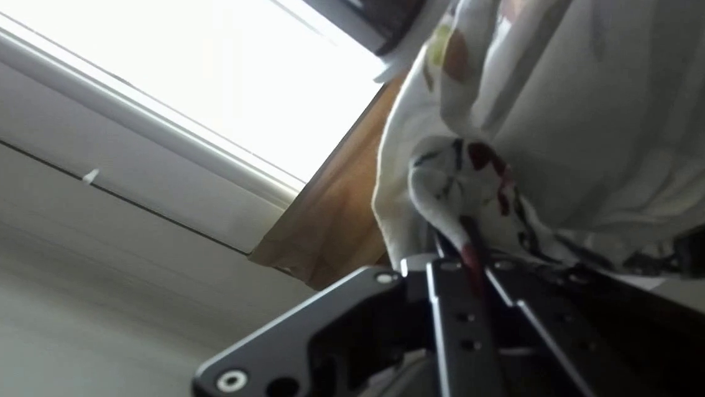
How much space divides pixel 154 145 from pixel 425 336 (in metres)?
0.94

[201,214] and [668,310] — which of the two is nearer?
[668,310]

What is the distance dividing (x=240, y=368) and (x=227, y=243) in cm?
104.8

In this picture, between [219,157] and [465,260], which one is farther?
[219,157]

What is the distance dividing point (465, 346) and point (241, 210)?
1.02 meters

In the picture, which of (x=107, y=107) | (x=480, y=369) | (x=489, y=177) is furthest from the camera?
(x=107, y=107)

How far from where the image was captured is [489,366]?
0.08 meters

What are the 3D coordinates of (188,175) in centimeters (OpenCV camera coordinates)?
(-35.5, -4.9, 99.9)

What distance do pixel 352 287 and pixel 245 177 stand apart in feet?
3.08

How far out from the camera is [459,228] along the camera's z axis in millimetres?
147

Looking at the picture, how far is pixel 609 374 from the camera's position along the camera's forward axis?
77 millimetres

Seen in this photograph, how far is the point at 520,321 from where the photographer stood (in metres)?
0.10

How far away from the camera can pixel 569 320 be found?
96 mm

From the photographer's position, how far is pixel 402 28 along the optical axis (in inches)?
4.80

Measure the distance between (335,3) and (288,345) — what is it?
8.9 centimetres

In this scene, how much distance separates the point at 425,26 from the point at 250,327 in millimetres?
1213

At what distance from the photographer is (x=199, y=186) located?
101.7 centimetres

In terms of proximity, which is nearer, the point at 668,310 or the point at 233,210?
the point at 668,310

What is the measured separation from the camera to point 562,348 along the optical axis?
87 millimetres

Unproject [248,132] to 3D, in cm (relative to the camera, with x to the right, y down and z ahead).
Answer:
(-23.4, -15.0, 103.4)

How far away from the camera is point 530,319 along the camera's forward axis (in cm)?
9.7

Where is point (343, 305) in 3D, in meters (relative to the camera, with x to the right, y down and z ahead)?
(-0.002, 0.025, 0.108)

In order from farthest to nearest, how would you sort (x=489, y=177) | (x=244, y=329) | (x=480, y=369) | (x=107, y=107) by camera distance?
(x=244, y=329) > (x=107, y=107) > (x=489, y=177) > (x=480, y=369)
